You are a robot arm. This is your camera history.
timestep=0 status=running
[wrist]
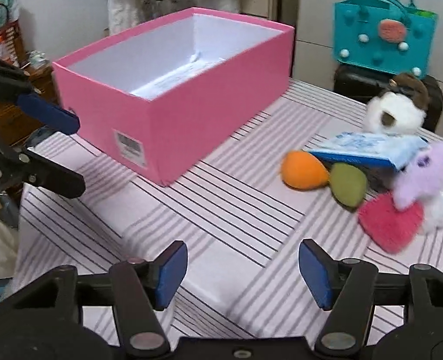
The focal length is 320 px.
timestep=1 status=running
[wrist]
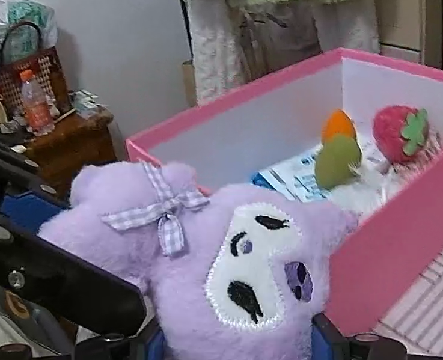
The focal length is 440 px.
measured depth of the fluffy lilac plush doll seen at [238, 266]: 5.1 inches.
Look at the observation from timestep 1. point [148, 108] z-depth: 64.5 inches.
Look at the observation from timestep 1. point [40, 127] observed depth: 43.1 inches.
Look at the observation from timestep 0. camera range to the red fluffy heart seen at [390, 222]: 10.6 inches.
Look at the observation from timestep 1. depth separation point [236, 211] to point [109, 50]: 52.1 inches.
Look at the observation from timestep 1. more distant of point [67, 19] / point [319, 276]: Point [67, 19].
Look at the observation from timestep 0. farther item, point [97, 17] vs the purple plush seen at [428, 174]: Point [97, 17].
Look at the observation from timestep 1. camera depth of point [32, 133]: 43.1 inches.
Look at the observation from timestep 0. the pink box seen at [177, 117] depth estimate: 12.6 inches.
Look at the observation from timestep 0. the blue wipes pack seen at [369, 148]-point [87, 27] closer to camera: The blue wipes pack seen at [369, 148].
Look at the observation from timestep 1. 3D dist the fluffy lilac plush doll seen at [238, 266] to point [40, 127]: 42.9 inches.
